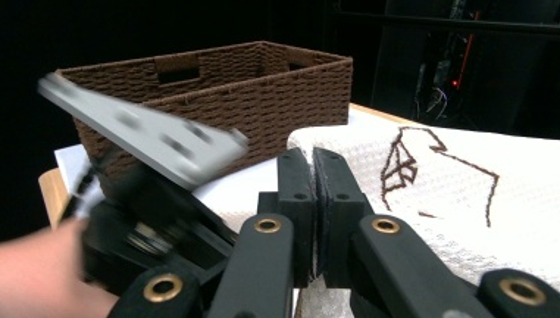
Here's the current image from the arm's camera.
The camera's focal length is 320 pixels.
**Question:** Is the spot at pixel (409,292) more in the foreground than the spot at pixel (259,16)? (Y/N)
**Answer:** Y.

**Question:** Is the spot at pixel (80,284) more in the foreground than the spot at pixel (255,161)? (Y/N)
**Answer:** Y.

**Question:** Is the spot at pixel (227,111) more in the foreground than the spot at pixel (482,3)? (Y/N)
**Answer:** Y.

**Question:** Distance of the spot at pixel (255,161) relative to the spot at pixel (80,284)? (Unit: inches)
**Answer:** 11.6

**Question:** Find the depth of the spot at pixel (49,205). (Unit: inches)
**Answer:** 16.7

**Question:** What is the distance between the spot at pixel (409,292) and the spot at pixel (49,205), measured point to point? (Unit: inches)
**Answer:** 19.7

